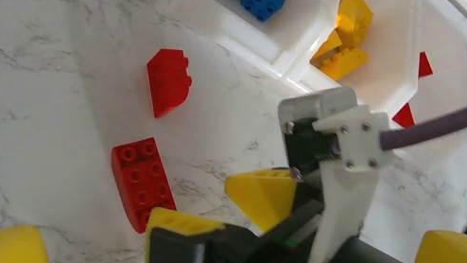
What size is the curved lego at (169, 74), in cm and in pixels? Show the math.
Real size ≈ 4.7 cm
Edges: (166, 49), (174, 108)
Size in pixels = √((174 - 166)² + (108 - 49)²) = 60 px
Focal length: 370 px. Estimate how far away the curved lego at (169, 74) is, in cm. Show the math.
Depth = focal length × real size / size in pixels = 370 × 4.7 / 60 = 29.0 cm
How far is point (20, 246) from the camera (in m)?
0.085
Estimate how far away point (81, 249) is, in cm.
25.1
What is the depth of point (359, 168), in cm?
14.7
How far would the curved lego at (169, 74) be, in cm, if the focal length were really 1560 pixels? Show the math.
Depth = focal length × real size / size in pixels = 1560 × 4.7 / 60 = 122.2 cm
